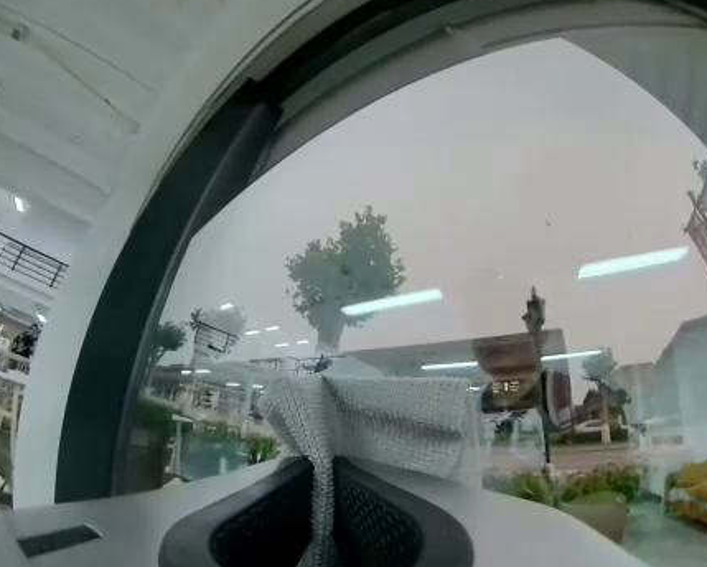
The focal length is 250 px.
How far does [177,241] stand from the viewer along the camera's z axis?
57.1cm

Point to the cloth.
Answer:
(368,421)

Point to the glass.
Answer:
[516, 208]

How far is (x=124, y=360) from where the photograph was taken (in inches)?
15.22

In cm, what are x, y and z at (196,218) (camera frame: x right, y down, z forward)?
(-44.0, -20.1, 63.7)

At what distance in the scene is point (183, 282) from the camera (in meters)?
0.540

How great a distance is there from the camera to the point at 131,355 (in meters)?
0.402

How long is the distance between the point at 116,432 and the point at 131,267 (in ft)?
1.217

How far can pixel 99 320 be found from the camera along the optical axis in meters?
0.366

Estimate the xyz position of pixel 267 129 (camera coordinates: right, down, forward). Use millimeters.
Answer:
(-354, -683, 992)

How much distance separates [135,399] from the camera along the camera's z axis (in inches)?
14.75

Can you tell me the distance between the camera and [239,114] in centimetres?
87.8

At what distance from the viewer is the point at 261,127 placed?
96.1cm
